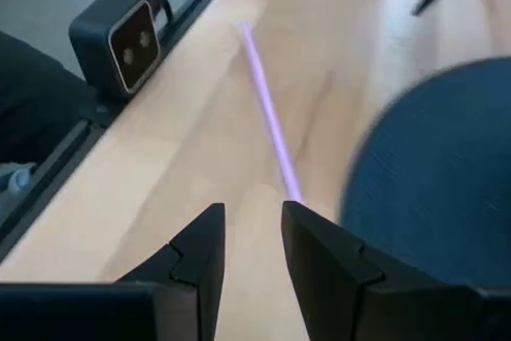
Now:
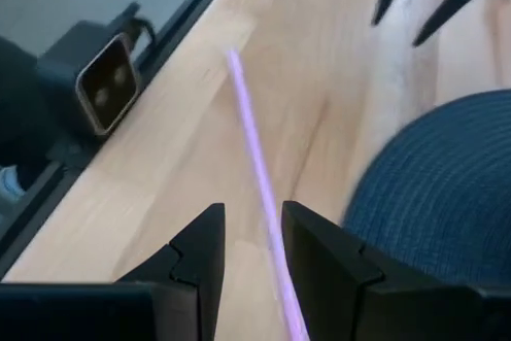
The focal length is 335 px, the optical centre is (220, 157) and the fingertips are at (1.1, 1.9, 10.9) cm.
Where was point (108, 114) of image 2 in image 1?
[132, 75]
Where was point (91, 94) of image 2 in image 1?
[119, 52]
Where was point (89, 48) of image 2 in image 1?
[118, 10]
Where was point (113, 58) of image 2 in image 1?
[139, 21]
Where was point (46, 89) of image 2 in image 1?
[80, 46]
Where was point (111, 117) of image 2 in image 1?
[134, 79]
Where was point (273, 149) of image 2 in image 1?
[284, 111]
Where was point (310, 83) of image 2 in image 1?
[316, 56]
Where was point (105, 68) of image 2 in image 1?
[132, 29]
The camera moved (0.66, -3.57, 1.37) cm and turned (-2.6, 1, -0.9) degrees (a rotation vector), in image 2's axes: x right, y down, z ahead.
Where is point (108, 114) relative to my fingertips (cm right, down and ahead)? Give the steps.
In image 1: (132, 75)
Lens distortion: small
Corrected for the turn = (132, 75) rotated by (2.6, -1, 0.9) degrees = (126, 57)
Disparity in y = 57 − 114 = -57 px
Pixels from centre = 57 − 157 = -100 px
Depth = (focal length × move down − pixels from centre × move ahead) ÷ disparity = (335 × (-3.57) − (-100) × 1.37) ÷ (-57) = (-1195.95 − (-137)) ÷ (-57) = -1058.95 ÷ (-57) = 18.6 cm
Right of the camera = (x − centre x) × depth ÷ focal length = (108 − 220) × 18.6 ÷ 335 = -6.2 cm
Down from the camera = (y − centre y) × depth ÷ focal length = (114 − 157) × 18.6 ÷ 335 = -2.4 cm
Offset = (right, down, depth) − fingertips = (-6.2, -2.4, 18.6) − (1.1, 1.9, 10.9) = (-7.3, -4.3, 7.7) cm
Between the fingers? no
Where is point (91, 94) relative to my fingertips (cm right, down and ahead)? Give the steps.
In image 1: (119, 52)
Lens distortion: small
Corrected for the turn = (119, 52) rotated by (2.6, -1, 0.9) degrees = (113, 33)
Disparity in y = 33 − 94 = -61 px
Pixels from centre = 33 − 157 = -124 px
Depth = (focal length × move down − pixels from centre × move ahead) ÷ disparity = (335 × (-3.57) − (-124) × 1.37) ÷ (-61) = (-1195.95 − (-169.88)) ÷ (-61) = -1026.07 ÷ (-61) = 16.8 cm
Right of the camera = (x − centre x) × depth ÷ focal length = (91 − 220) × 16.8 ÷ 335 = -6.5 cm
Down from the camera = (y − centre y) × depth ÷ focal length = (94 − 157) × 16.8 ÷ 335 = -3.2 cm
Offset = (right, down, depth) − fingertips = (-6.5, -3.2, 16.8) − (1.1, 1.9, 10.9) = (-7.6, -5.1, 5.9) cm
Between the fingers? no
